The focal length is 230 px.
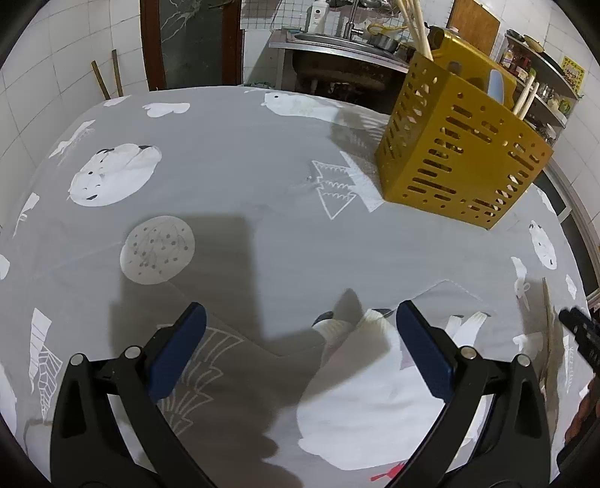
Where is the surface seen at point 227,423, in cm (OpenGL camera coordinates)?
(-4.0, -10.1, -9.3)

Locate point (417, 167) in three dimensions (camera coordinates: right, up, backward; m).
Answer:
(0.095, 0.059, -0.164)

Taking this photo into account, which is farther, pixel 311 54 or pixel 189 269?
pixel 311 54

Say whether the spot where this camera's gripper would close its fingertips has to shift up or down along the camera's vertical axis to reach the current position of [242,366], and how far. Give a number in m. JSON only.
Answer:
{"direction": "down", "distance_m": 0.036}

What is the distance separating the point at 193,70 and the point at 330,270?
1557 mm

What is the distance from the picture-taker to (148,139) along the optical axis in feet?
0.672

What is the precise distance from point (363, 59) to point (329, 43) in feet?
0.782

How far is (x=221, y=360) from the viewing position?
113mm

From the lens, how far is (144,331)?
0.112m

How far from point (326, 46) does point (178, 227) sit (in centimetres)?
82.8

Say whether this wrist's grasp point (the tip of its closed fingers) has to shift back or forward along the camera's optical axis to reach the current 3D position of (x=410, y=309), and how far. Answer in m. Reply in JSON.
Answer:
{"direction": "back", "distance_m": 0.032}

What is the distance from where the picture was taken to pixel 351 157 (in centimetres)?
22.1

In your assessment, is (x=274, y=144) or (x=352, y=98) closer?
(x=274, y=144)

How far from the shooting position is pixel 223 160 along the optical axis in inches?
7.73

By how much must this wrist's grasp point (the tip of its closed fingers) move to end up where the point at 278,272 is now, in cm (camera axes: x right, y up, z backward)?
(-1.3, 1.4, -1.7)

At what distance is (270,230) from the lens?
163mm

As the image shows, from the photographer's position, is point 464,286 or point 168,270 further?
point 464,286

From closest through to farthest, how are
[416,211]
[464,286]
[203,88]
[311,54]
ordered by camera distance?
[464,286] → [416,211] → [203,88] → [311,54]

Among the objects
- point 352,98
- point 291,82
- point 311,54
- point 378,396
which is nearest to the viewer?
point 378,396

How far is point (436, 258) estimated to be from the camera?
6.67 inches

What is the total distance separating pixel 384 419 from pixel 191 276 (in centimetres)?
15.2

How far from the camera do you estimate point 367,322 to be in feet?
0.449

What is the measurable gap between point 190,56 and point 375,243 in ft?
5.078

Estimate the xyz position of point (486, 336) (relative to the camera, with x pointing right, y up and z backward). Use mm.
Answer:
(157, -81, -134)

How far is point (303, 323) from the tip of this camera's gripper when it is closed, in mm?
16

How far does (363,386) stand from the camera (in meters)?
0.114

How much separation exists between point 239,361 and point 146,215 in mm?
131
